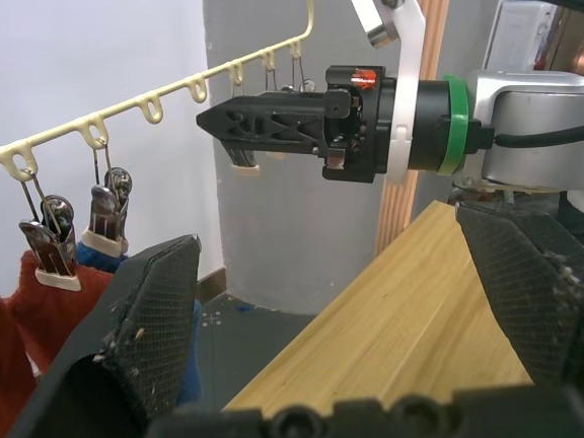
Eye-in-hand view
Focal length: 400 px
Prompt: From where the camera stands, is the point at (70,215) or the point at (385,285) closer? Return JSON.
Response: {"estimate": "point at (70,215)"}

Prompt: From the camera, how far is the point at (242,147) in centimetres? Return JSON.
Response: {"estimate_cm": 21.3}

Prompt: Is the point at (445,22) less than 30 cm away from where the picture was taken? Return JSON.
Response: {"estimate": false}

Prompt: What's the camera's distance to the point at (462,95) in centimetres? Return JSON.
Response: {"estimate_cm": 19.0}

